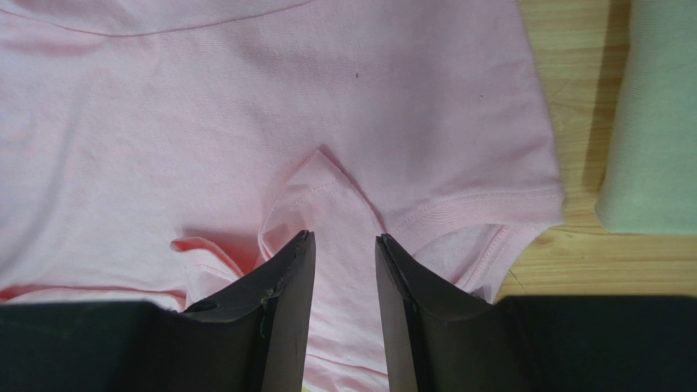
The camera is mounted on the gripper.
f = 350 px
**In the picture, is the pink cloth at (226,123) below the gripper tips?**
No.

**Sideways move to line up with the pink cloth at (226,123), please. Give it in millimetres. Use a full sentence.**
In the left-right direction, the pink cloth at (226,123) is displaced from the claw by 58 millimetres left.

